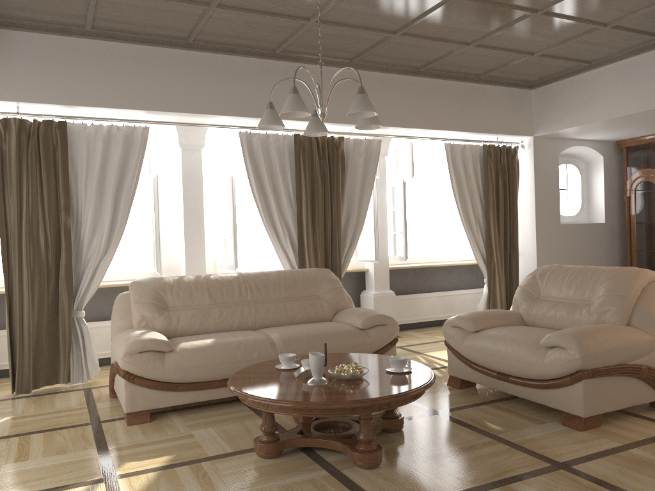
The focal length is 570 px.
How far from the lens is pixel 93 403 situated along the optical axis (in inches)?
165

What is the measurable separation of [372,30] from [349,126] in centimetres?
121

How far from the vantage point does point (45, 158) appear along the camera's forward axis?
4.58 metres

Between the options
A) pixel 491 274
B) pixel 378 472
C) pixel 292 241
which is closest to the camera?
pixel 378 472

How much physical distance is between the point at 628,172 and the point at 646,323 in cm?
436

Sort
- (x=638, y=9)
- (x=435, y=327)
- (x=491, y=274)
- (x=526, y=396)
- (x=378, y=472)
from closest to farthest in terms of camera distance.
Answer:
(x=378, y=472) → (x=526, y=396) → (x=638, y=9) → (x=491, y=274) → (x=435, y=327)

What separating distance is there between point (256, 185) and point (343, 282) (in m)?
1.82

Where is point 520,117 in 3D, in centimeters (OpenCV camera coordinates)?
(227, -151, 669)

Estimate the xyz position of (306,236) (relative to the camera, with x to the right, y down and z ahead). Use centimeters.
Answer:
(-21, -8, 552)

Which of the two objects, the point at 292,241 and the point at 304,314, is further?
the point at 292,241

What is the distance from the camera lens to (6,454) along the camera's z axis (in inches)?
126

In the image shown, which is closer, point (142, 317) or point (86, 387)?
point (142, 317)

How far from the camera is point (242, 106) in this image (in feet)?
17.1

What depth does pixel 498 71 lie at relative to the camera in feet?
19.8

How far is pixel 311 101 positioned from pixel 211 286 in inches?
84.0

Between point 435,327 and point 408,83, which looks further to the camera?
point 435,327

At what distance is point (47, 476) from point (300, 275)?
2.53 metres

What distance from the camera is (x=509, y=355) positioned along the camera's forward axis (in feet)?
12.2

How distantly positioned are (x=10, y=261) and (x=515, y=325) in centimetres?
398

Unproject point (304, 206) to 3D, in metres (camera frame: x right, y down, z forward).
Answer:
(-0.22, -0.38, 5.54)

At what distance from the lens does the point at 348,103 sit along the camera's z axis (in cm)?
568

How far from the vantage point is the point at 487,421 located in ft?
11.5

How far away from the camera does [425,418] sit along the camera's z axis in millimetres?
3594
